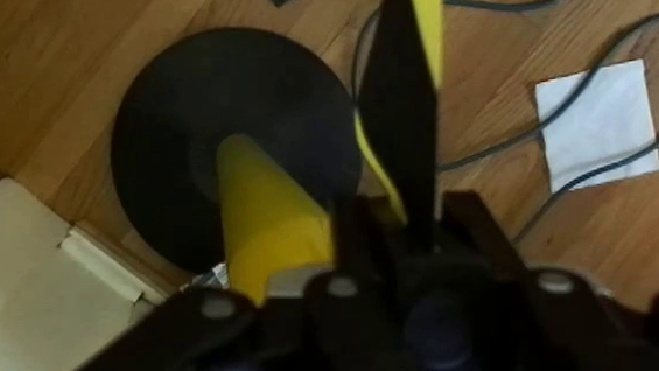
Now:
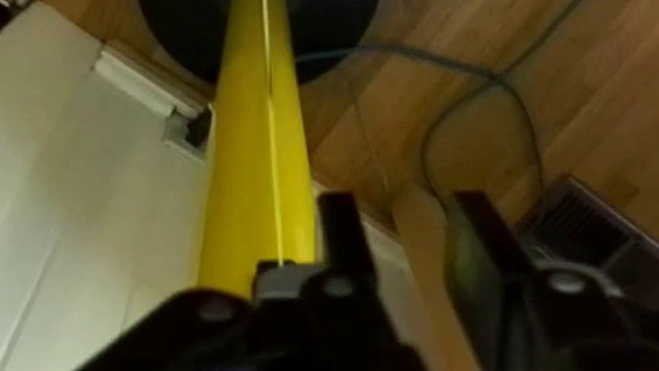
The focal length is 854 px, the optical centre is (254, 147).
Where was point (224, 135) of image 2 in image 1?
[249, 214]
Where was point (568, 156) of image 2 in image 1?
hidden
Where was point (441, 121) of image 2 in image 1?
hidden
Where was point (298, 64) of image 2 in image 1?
hidden
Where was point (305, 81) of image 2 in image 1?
hidden
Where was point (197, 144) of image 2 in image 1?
hidden
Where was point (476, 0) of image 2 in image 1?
hidden
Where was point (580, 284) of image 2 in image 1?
on the gripper
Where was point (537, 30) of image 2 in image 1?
[512, 232]
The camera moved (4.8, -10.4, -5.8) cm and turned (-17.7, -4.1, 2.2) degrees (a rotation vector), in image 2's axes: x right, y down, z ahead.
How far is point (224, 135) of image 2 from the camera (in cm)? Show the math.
Match in image 1: (249, 214)
Lens distortion: small
Without the rotation = (249, 214) rotated by (17.7, 4.1, -2.2) degrees = (309, -55)
Shift in y = -55 − 135 = -190 px
Pixels from centre = -55 − 147 = -202 px
Depth = (focal length × move down − pixels from centre × move ahead) ÷ shift = (854 × (-10.4) − (-202) × (-5.8)) ÷ (-190) = (-8881.6 − 1171.6) ÷ (-190) = -10053.2 ÷ (-190) = 52.9 cm
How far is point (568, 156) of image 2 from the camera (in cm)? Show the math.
Match in image 1: hidden, so can't triangulate
Depth ≈ 134.3 cm
